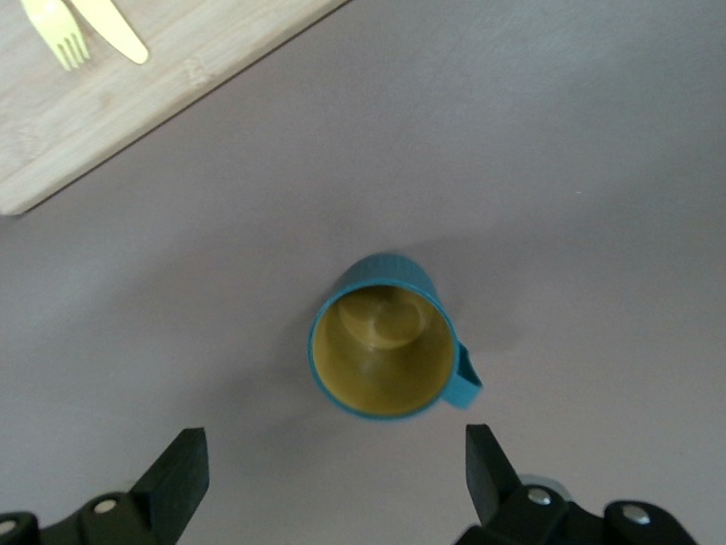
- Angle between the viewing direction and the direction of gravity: 13 degrees
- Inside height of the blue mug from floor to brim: 10 centimetres
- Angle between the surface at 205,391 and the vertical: 90 degrees
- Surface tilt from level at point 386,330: 3 degrees
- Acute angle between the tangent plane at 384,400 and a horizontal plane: 86 degrees
